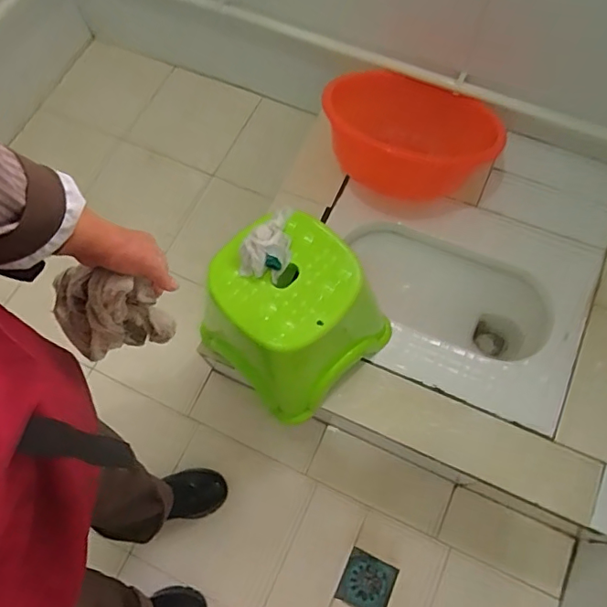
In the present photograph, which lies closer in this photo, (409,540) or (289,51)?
(409,540)

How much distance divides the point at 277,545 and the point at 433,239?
0.76m

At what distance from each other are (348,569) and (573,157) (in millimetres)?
1057

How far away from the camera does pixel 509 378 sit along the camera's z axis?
3.475 ft

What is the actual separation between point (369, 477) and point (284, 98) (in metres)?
1.08

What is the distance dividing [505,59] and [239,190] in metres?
0.72

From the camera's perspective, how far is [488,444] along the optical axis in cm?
100.6

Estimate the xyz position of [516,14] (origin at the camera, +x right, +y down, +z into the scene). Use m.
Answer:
(0.400, -0.542, 0.979)

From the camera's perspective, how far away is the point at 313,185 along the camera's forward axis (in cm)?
176.7

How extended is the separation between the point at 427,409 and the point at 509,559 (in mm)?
378

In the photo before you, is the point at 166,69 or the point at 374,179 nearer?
the point at 374,179

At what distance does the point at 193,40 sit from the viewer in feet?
4.81

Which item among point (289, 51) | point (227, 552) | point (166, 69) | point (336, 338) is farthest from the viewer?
point (166, 69)

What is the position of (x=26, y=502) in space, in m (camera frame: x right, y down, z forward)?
(-0.240, 0.172, 0.453)

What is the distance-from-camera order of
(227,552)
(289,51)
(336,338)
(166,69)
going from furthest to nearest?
(166,69) → (289,51) → (227,552) → (336,338)

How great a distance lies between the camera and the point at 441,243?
3.933 feet

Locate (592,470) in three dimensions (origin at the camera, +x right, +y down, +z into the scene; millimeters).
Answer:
(539, 311, 974)

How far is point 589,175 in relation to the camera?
4.015 feet

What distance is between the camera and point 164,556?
44.15 inches

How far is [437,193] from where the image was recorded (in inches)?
41.71

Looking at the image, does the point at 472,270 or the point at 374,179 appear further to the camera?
the point at 472,270

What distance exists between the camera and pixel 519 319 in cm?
120.0

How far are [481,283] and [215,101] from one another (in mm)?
931
